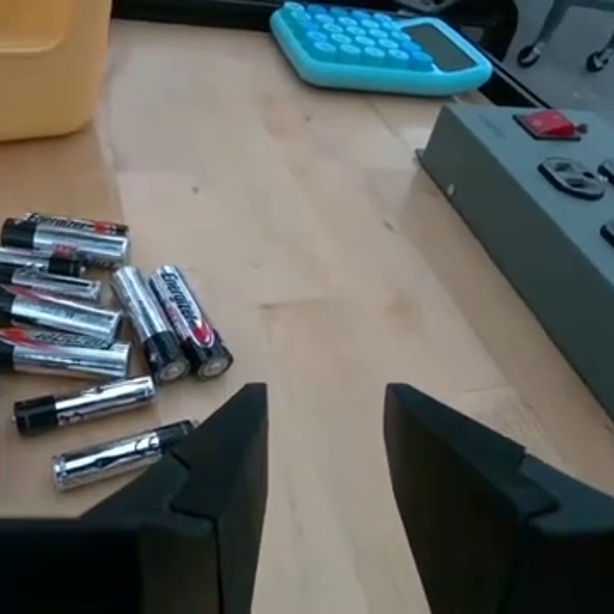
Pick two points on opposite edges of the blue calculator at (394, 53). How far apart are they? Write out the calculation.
Actual size ≈ 15.8 cm
Opposite edges: (278, 41), (489, 64)
Apparent size = √((489 − 278)² + (64 − 41)²) = 212 px
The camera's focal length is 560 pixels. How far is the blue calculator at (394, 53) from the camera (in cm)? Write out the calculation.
Distance from the camera = focal length × actual size ÷ apparent size = 560 × 15.8 ÷ 212 = 41.7 cm
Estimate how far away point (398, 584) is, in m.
0.159
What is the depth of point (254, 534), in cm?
8.7
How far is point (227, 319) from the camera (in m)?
0.220
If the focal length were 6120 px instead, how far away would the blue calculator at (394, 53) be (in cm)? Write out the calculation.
Distance from the camera = focal length × actual size ÷ apparent size = 6120 × 15.8 ÷ 212 = 456.1 cm
